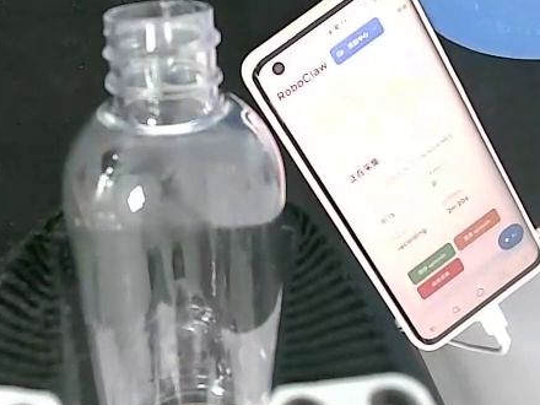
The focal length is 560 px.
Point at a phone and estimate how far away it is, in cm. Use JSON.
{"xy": [387, 156], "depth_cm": 23.2}
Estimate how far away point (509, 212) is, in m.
0.248
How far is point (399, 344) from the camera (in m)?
0.089
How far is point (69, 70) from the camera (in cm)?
20.6
